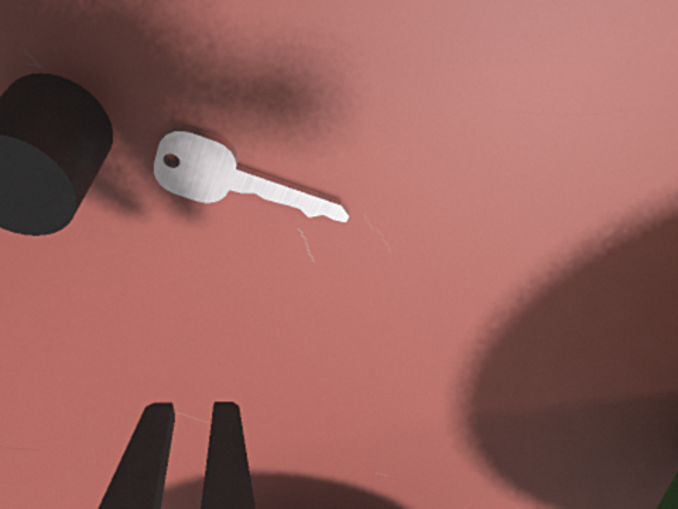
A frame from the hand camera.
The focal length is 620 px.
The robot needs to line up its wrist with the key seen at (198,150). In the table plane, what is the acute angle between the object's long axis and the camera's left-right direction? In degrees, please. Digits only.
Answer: 23
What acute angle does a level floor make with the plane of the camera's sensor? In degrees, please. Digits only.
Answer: 43
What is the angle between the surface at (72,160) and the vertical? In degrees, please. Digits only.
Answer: 0
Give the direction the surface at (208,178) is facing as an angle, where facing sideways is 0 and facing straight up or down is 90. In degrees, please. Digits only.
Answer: 90
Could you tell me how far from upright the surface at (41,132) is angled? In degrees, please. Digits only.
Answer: 0
